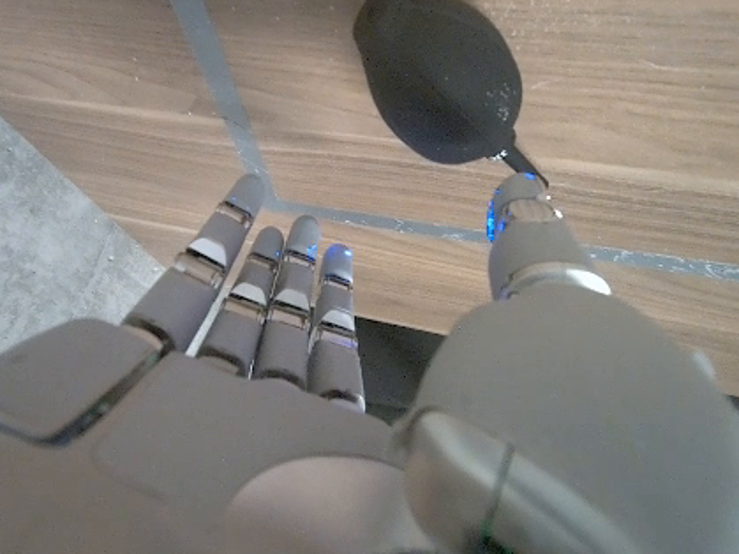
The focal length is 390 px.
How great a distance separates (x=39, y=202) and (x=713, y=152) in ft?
1.64

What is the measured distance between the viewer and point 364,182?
28.6cm

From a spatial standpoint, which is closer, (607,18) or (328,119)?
(607,18)

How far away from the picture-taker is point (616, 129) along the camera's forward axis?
0.21m

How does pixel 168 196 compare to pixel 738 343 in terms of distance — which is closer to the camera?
pixel 168 196

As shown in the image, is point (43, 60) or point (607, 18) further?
point (43, 60)

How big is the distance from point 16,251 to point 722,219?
1.755 feet

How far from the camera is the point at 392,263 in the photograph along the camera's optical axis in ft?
1.29

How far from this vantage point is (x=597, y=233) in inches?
11.49

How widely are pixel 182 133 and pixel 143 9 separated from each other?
8.8cm

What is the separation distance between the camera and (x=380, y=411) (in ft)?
1.79

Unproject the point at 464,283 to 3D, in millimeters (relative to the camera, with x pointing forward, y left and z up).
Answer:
(397, -89, -6)

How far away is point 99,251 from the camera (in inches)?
16.80

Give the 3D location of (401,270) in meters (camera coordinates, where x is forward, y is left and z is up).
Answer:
(0.403, -0.029, 0.005)

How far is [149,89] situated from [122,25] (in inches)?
1.62

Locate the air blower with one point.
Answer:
(438, 73)

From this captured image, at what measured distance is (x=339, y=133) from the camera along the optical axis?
24.6 cm

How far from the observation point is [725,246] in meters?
0.28
